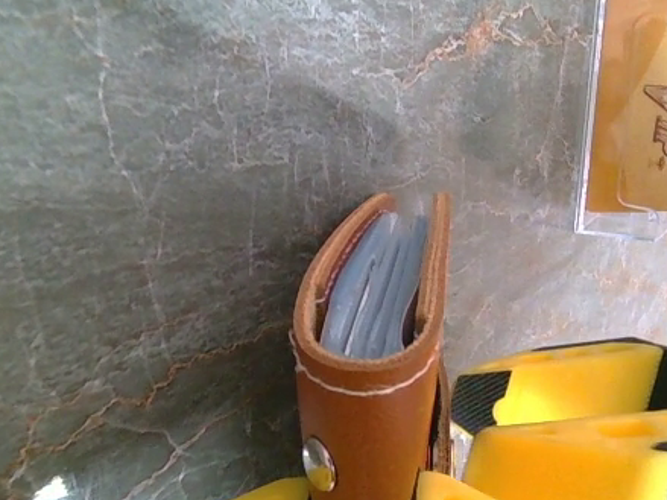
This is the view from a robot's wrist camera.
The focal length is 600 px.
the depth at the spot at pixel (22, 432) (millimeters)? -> The depth is 83 mm.
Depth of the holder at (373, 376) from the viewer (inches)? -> 2.5 in from the camera.
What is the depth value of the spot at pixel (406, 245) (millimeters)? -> Close to 102 mm.
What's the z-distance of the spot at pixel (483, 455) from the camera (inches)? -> That's 4.6 in.
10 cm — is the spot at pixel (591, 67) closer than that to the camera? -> no
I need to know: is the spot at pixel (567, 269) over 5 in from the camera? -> yes
